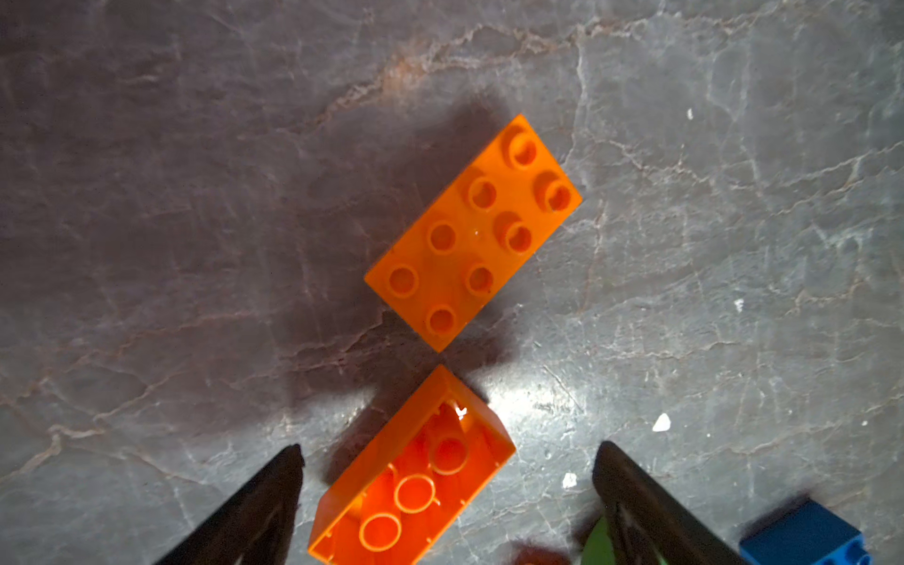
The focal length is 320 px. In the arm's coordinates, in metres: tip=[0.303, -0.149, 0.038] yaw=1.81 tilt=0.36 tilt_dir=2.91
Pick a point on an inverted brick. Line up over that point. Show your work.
Inverted brick: pixel (411, 484)
Where the gripper would land: (441, 446)
Offset right in the picture ≈ -0.009 m
Offset up in the picture ≈ -0.013 m
Picture right, in the arm's axes = (cos(yaw), sin(yaw)) = (cos(1.81), sin(1.81)) = (-0.237, 0.972)
Picture up, in the arm's axes = (-sin(yaw), cos(yaw)) = (-0.972, -0.237)
Move = offset right × picture right + offset up × picture up = -0.009 × (-0.237, 0.972) + (-0.013) × (-0.972, -0.237) = (0.015, -0.006) m
Target = tip + move = (0.303, -0.149) + (0.015, -0.006) = (0.318, -0.155) m
Length of the move = √(0.015² + (-0.006)²) = 0.016 m
Lined up already (within 0.02 m)? 0.016 < 0.02, so yes
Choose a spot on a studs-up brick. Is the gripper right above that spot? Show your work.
Studs-up brick: pixel (472, 234)
Where the gripper would land: (441, 446)
Offset right in the picture ≈ 0.009 m
Offset up in the picture ≈ 0.063 m
Picture right, in the arm's axes = (cos(yaw), sin(yaw)) = (cos(1.81), sin(1.81)) = (-0.237, 0.972)
Picture up, in the arm's axes = (-sin(yaw), cos(yaw)) = (-0.972, -0.237)
Move = offset right × picture right + offset up × picture up = 0.009 × (-0.237, 0.972) + 0.063 × (-0.972, -0.237) = (-0.063, -0.006) m
Target = tip + move = (0.303, -0.149) + (-0.063, -0.006) = (0.240, -0.155) m
Length of the move = √((-0.063)² + (-0.006)²) = 0.063 m
Lined up (within 0.02 m)? 0.063 ≥ 0.02, so no
